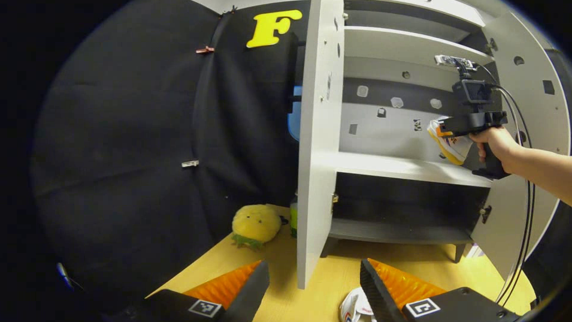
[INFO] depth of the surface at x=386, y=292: 0.077 m.
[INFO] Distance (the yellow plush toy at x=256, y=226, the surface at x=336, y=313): 0.357 m.
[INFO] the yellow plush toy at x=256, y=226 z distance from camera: 0.539 m.
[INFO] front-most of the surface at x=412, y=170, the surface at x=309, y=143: The surface at x=309, y=143.
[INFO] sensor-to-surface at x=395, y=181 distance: 0.633 m.
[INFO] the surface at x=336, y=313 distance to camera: 0.276 m.
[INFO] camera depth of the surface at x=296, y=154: 0.847 m.
